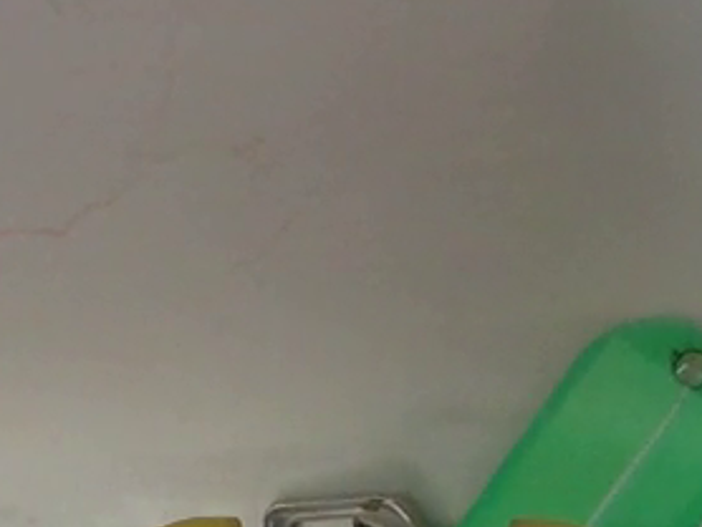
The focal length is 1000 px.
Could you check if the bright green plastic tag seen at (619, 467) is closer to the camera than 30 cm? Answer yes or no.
yes
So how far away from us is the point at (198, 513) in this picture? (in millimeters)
139 mm
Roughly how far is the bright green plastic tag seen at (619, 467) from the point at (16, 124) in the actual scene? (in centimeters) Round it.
9 cm
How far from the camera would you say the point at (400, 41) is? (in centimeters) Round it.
11 cm
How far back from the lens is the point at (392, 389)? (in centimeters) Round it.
13 cm
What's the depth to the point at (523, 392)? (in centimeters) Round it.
12 cm
